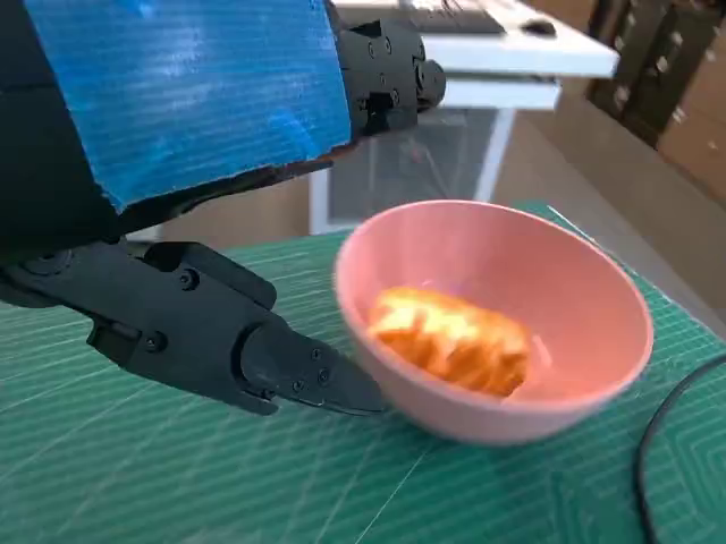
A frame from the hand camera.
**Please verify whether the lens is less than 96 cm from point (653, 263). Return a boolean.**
False

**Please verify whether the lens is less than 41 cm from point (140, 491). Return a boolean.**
True

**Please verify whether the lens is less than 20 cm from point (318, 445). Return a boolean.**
False

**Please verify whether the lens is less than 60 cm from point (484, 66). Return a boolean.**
False

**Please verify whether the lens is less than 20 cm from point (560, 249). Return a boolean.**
False

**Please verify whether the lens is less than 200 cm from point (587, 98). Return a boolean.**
False

